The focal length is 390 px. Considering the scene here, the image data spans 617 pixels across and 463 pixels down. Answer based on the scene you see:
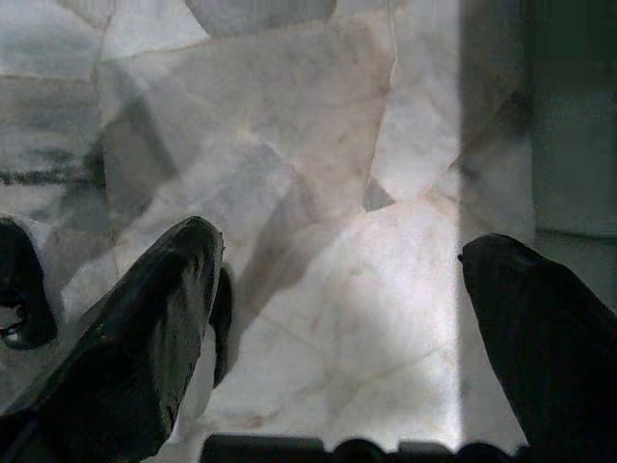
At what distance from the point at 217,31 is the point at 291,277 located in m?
0.405

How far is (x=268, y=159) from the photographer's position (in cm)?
62.7

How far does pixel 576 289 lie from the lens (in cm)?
7.0

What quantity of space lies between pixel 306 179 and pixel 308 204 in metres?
0.039

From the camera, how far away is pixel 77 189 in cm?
59.9

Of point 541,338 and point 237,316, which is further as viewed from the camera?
point 237,316

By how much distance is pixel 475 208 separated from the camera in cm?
67.4

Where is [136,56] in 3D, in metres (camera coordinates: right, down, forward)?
(-0.266, -0.259, 0.599)

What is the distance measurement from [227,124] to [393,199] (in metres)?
0.298

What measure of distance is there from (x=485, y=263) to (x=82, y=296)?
2.169 feet

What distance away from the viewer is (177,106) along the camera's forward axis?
0.608 metres

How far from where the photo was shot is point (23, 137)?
58.8cm

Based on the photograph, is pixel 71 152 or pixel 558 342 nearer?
pixel 558 342

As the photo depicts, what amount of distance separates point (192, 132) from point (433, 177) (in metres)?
0.402

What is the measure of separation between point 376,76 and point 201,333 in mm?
623

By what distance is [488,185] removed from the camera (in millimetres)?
673

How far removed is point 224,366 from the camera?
2.104 ft

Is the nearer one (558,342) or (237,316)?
(558,342)

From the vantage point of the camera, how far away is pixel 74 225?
60.1 cm

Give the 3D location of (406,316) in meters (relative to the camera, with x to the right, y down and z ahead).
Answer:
(0.168, 0.159, 0.678)

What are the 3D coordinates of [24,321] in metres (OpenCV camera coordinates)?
(-0.425, 0.145, 0.580)
